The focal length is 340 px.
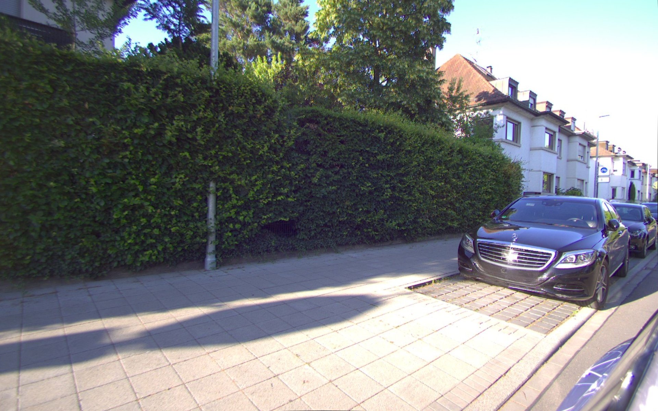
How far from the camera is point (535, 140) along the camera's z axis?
925 inches

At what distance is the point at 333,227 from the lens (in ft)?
24.3

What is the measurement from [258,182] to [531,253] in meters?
4.26

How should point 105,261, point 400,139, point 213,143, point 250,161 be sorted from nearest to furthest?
point 105,261 < point 213,143 < point 250,161 < point 400,139

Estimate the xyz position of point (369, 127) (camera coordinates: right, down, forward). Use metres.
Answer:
(0.99, -1.59, 7.57)

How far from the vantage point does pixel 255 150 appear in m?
5.85

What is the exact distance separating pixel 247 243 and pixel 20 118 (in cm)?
345

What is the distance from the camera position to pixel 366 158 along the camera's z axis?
757 centimetres

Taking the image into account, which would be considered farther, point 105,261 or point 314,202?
point 314,202

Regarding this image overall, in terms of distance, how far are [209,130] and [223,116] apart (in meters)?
0.32

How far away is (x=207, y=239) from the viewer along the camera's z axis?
5.50 m

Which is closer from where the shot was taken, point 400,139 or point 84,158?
point 84,158

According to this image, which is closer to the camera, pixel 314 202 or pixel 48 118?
pixel 48 118

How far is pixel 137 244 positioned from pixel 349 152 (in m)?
4.28

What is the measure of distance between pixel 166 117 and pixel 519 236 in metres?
5.15

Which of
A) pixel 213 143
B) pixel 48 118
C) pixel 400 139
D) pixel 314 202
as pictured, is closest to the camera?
pixel 48 118

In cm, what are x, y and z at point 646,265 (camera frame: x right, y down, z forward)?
(744, 142, 786)

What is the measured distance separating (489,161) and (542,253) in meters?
7.85

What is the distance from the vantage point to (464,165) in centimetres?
1066

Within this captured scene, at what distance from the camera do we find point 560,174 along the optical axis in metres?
28.4

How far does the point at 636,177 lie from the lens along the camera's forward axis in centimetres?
5189

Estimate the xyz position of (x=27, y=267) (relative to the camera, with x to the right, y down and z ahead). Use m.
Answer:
(-3.60, 0.77, 4.13)

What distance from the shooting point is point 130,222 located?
4763 mm
